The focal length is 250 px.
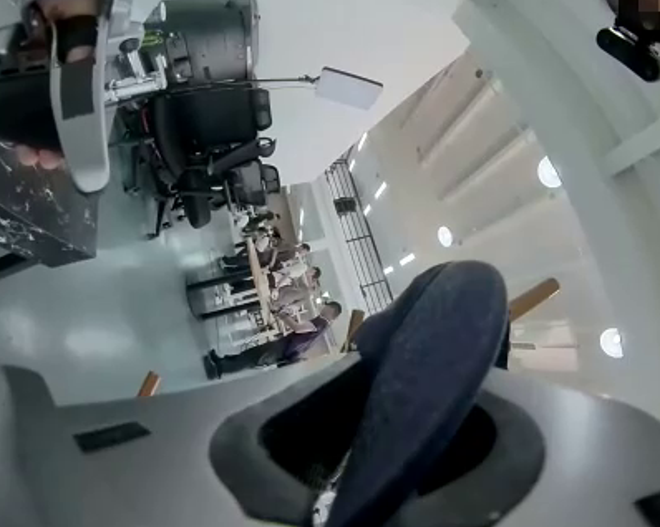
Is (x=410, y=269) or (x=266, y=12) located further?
(x=410, y=269)

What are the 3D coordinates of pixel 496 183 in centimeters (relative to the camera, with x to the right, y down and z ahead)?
(328.4, -156.5, 411.9)

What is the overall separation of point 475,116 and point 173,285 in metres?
5.670

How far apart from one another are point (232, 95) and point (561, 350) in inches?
213.55

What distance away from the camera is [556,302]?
11.037 ft

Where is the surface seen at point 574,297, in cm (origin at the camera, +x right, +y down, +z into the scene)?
(398.4, 70.8, 299.8)

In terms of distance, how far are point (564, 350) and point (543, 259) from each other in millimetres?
1669

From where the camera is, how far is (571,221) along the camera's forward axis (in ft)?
9.542

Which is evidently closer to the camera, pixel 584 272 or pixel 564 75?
pixel 564 75

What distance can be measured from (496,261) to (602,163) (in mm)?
4560

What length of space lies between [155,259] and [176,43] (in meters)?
1.603

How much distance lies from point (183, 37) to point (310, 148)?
2444 millimetres

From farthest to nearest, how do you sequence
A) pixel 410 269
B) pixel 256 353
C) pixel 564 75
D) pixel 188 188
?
pixel 410 269
pixel 256 353
pixel 188 188
pixel 564 75

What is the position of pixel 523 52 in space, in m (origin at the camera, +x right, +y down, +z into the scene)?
(0.998, -1.132, 0.810)

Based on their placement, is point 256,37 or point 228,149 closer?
point 256,37

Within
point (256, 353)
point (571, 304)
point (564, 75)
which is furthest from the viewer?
point (571, 304)

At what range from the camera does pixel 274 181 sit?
8.021ft

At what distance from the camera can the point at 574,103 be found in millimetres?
718

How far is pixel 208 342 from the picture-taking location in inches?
107.14

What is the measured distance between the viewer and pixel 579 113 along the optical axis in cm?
71.1

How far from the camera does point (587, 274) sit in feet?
8.973

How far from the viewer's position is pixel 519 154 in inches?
136.49

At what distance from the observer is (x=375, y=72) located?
2.280 metres
